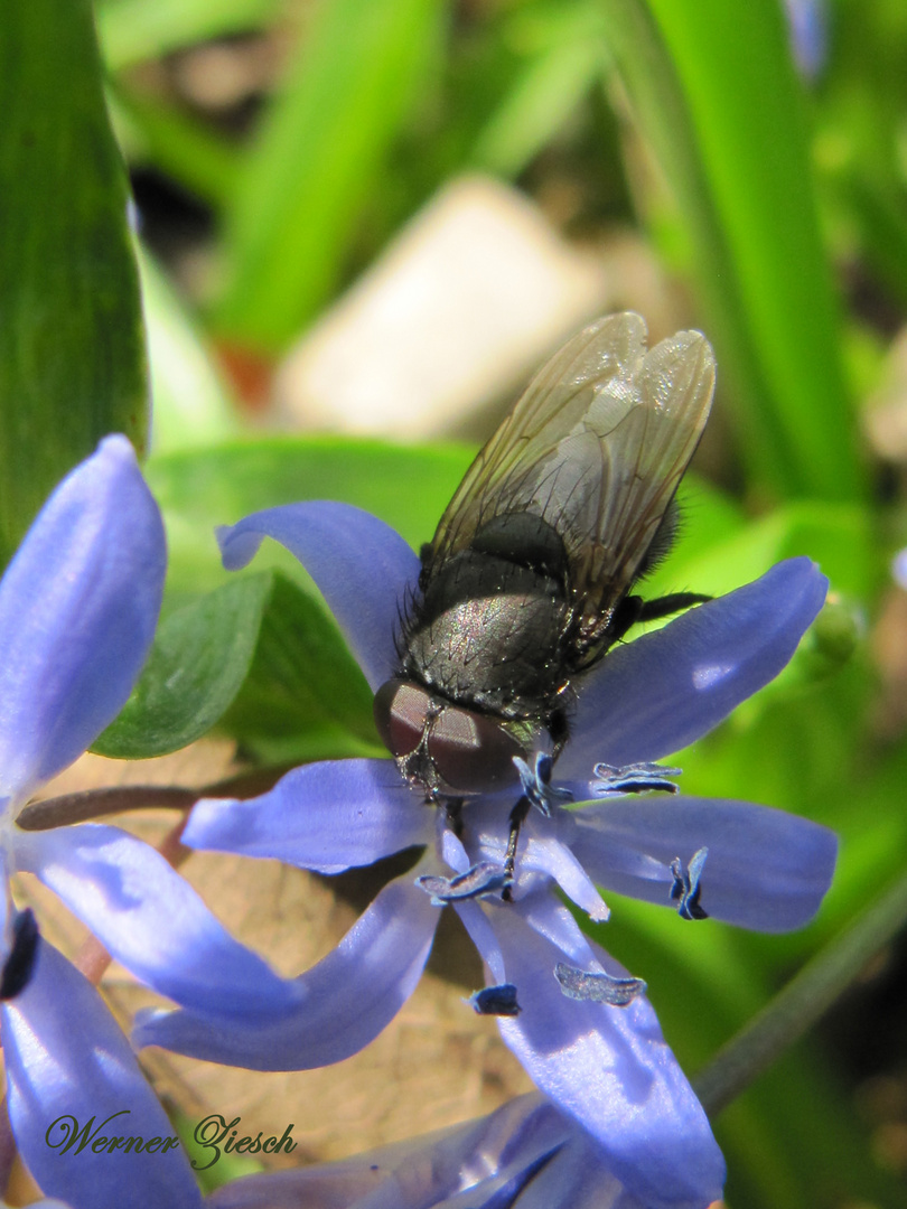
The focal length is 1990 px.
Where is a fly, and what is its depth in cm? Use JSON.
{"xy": [544, 563], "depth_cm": 3.7}
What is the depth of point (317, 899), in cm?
3.9
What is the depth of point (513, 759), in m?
0.035
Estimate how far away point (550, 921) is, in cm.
3.6
